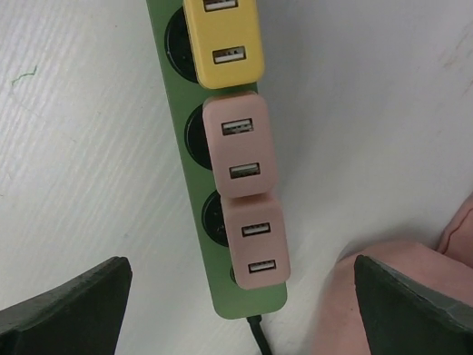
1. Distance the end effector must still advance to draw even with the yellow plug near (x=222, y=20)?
0.07 metres
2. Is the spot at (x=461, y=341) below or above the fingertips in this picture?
Below
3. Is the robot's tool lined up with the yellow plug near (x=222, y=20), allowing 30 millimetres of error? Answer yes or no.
No
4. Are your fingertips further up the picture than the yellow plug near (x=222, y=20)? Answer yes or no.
No
